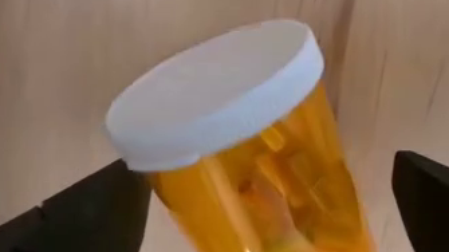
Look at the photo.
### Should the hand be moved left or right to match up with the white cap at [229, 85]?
Left.

